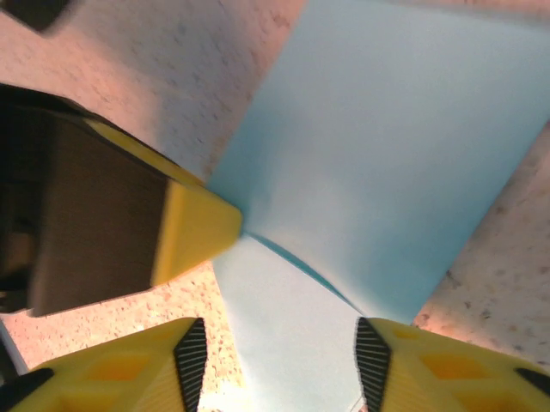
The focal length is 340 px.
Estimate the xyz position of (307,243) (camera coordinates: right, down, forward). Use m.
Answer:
(0.013, 0.014, 0.140)

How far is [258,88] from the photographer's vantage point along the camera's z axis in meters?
0.15

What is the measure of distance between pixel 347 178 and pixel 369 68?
42 millimetres

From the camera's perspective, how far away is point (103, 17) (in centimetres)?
21.8

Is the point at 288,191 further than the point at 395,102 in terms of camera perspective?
Yes

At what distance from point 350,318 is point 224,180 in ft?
0.28

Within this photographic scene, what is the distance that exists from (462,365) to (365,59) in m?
0.11

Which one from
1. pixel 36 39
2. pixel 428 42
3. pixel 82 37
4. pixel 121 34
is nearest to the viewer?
pixel 428 42

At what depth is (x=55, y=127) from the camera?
0.09 meters

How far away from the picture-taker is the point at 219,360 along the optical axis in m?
0.17

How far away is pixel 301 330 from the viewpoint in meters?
0.14

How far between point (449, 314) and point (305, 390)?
0.225ft

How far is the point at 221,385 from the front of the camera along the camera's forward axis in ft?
0.55

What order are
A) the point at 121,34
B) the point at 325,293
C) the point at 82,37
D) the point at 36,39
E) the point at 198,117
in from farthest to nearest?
the point at 36,39, the point at 82,37, the point at 121,34, the point at 198,117, the point at 325,293

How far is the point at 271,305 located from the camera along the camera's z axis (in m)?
0.15

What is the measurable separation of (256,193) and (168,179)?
0.06 m

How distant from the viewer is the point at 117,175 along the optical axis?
0.10 meters

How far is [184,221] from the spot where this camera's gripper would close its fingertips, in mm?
45

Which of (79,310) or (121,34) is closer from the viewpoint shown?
(121,34)

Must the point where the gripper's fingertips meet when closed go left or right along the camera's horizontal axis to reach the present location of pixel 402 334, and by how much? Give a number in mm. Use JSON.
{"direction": "right", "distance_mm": 28}

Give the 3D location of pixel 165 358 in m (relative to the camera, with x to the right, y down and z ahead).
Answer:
(-0.022, 0.030, 0.066)

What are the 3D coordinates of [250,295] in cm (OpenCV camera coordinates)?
(-1.2, 4.0, 15.5)

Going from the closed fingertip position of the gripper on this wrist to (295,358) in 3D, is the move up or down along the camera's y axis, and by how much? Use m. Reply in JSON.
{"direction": "down", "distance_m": 0.029}

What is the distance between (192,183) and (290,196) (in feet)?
0.14

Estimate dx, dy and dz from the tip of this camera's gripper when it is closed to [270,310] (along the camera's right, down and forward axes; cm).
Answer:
(-0.4, 1.0, 5.7)

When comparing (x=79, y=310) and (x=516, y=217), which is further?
(x=79, y=310)

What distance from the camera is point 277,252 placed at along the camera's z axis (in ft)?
0.48
